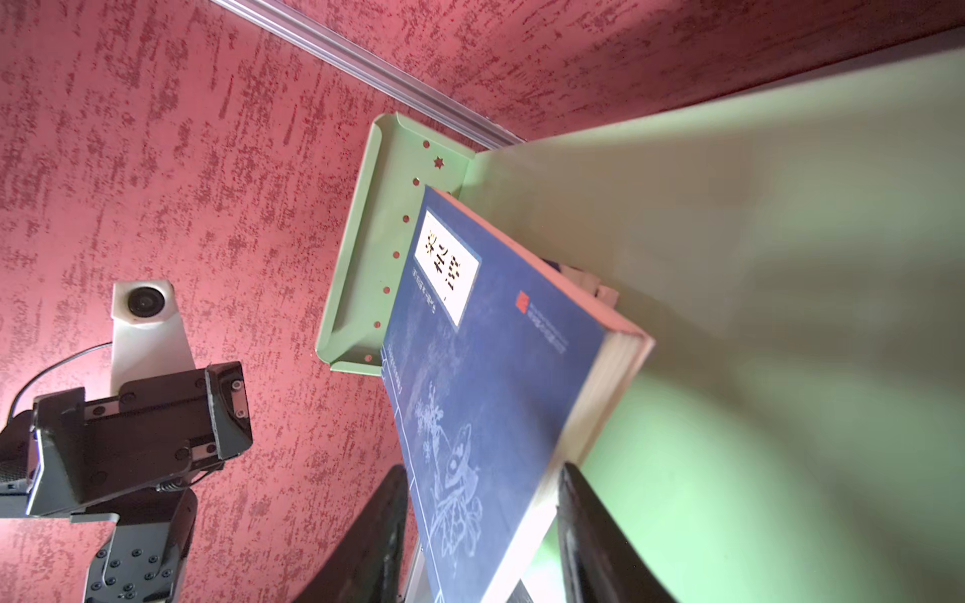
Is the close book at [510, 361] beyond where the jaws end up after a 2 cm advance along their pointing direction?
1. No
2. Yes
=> 2
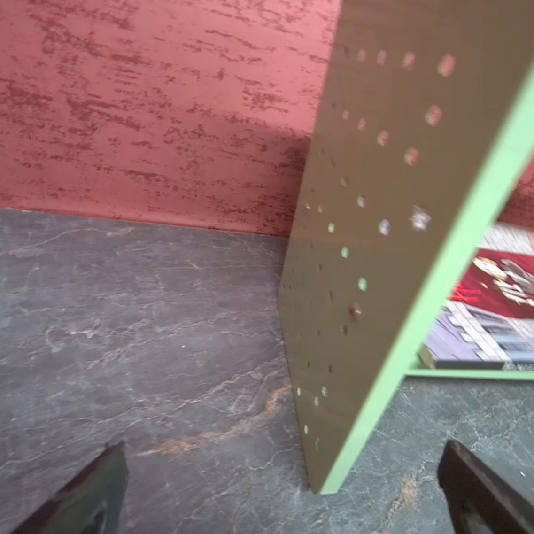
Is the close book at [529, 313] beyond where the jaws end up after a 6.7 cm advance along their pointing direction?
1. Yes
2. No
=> 1
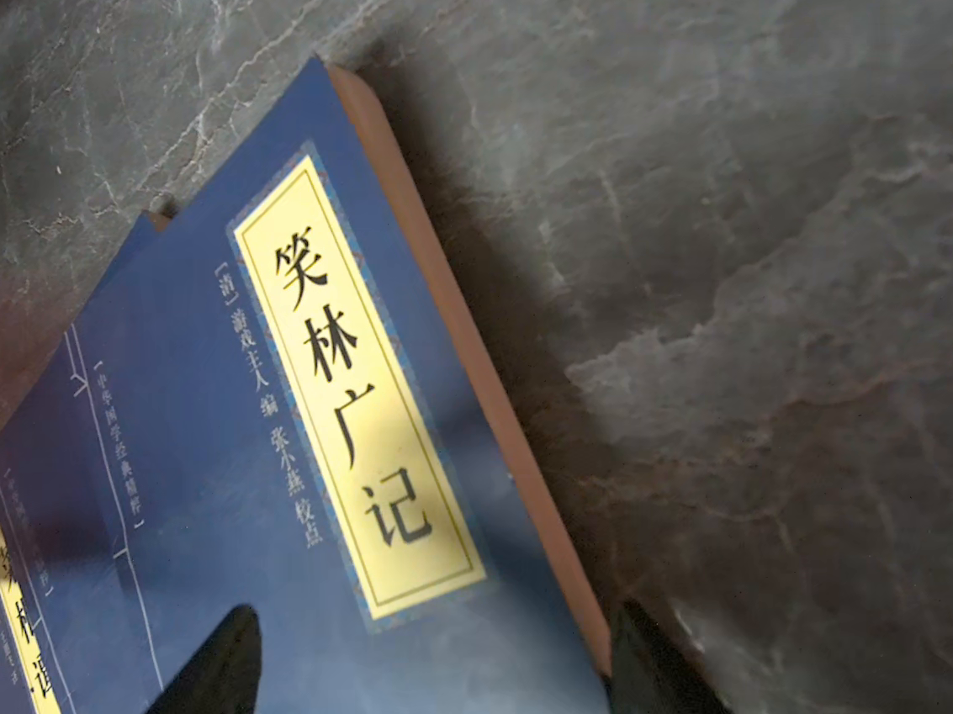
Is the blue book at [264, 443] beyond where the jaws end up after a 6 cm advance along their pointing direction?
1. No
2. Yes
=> 1
